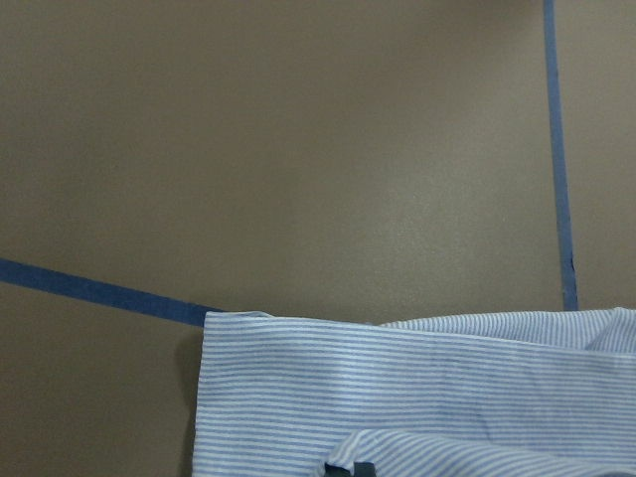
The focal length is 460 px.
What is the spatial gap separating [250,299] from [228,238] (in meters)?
0.034

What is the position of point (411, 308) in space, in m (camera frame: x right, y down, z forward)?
(0.051, 0.037, 0.252)

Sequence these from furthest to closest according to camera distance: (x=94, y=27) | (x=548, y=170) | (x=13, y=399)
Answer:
(x=548, y=170), (x=94, y=27), (x=13, y=399)

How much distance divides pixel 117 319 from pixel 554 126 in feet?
1.019

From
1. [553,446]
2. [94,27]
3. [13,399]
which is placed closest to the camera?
[13,399]

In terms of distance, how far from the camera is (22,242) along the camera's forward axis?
0.695 ft

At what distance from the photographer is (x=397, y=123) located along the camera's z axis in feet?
0.975

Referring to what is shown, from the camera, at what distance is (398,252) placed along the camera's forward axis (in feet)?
0.866

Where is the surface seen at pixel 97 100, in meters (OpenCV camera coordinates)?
(-0.118, -0.075, 0.247)

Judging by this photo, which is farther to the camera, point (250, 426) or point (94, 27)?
point (94, 27)

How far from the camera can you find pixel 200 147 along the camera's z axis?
0.821ft

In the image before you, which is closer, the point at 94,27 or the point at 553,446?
the point at 553,446

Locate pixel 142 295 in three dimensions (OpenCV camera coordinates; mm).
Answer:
(-82, 25, 215)

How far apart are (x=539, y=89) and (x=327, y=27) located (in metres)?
0.164

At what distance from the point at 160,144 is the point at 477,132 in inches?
8.06

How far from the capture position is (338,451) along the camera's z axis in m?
0.198

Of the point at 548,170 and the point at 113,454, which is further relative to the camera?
the point at 548,170

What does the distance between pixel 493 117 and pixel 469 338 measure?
0.558ft

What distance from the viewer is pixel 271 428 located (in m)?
0.198

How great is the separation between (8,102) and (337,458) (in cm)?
23.7

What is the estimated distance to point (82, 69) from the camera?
0.253 m

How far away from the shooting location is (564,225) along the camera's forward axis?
0.298 meters

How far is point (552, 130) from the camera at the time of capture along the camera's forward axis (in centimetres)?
33.0
